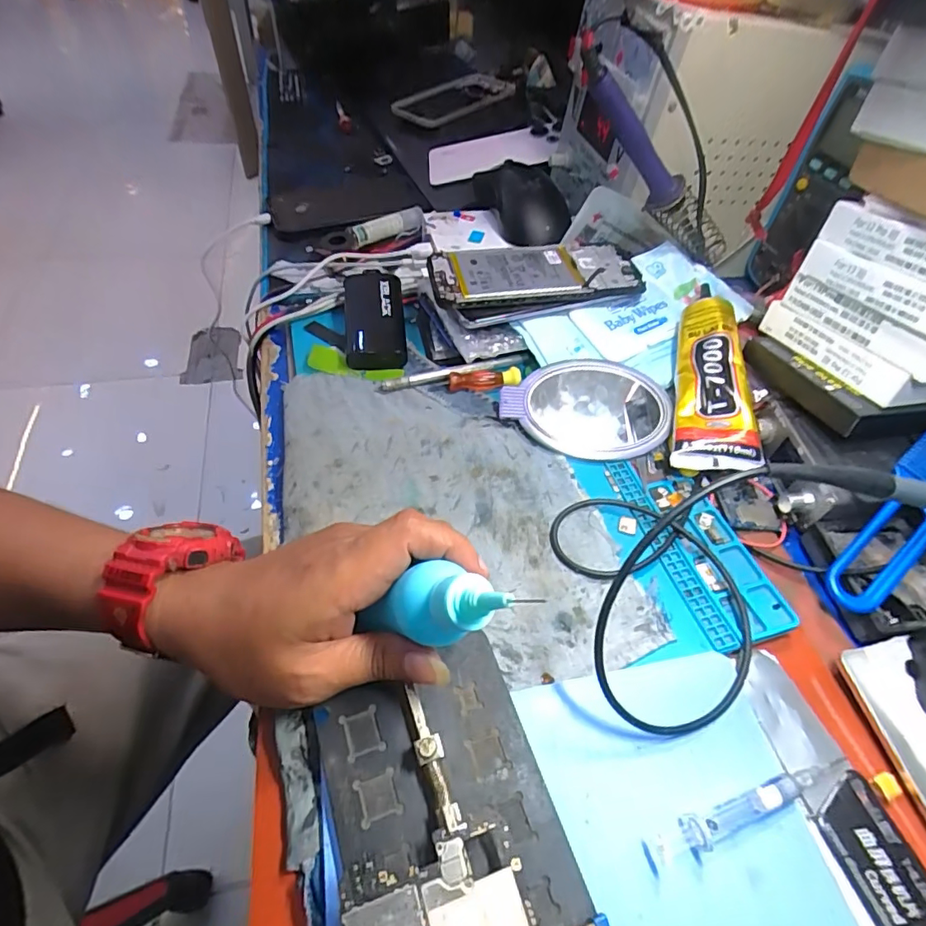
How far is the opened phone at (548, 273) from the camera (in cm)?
41.9
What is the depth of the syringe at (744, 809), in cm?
23.1
